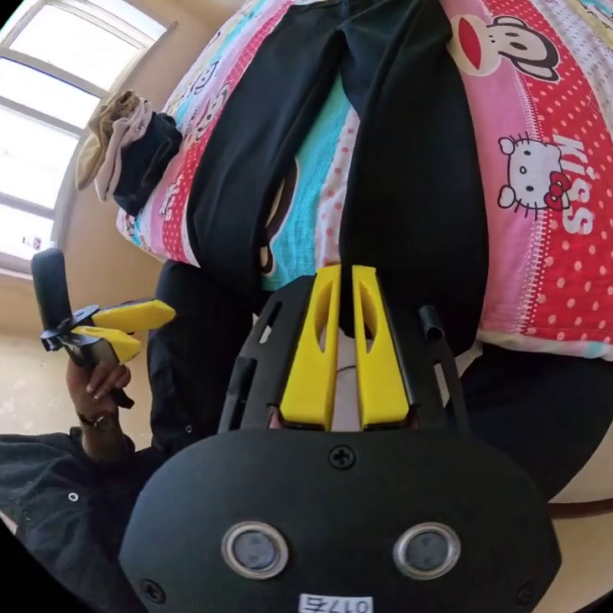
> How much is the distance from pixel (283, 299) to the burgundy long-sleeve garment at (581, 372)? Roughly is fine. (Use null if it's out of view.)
null
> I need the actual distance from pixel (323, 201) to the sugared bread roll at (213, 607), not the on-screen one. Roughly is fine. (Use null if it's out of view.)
null
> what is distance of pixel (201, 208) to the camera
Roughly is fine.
313 millimeters
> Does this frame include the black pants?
yes
